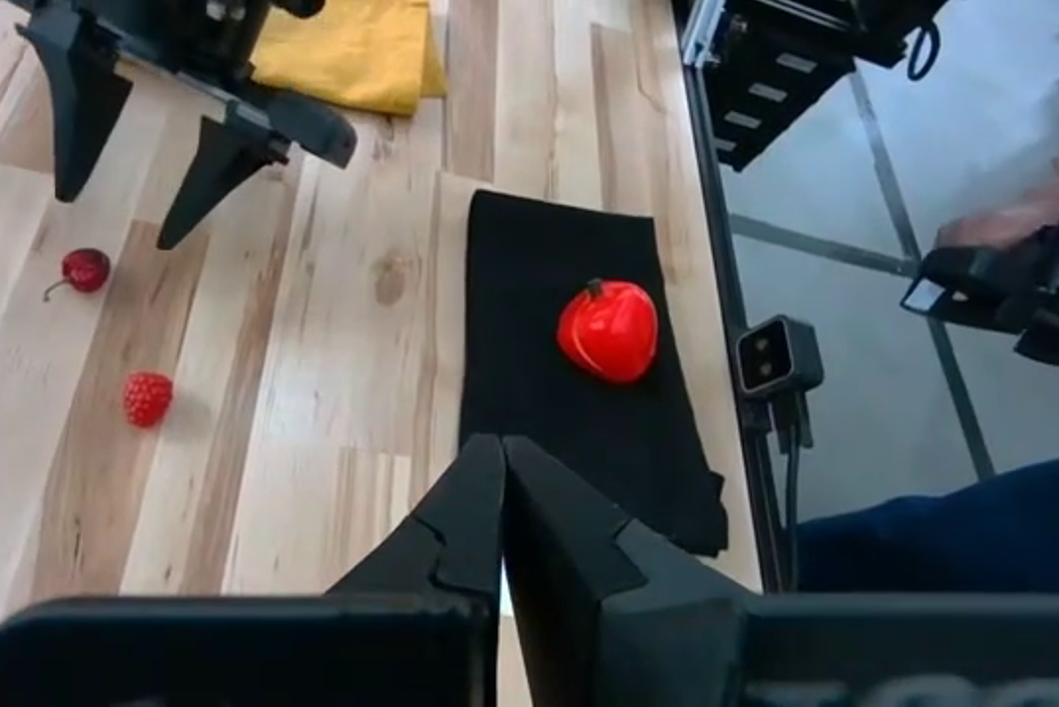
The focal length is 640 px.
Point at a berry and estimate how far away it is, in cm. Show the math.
Location: (148, 388)
Edge pixels: (148, 373), (148, 426)
Size in the image = 426 - 373 = 53 px
True size: about 2.6 cm
Depth = focal length * true size / size in the image = 640 * 2.6 / 53 = 31.4 cm
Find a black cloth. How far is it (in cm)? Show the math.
Location: (617, 430)
Edge pixels: (465, 368), (681, 376)
Size in the image = sqrt((681 - 465)^2 + (376 - 368)^2) = 216 px
True size: about 14.0 cm
Depth = focal length * true size / size in the image = 640 * 14.0 / 216 = 41.5 cm
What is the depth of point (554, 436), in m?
0.377
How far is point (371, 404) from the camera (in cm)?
36.4
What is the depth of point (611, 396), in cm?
39.4
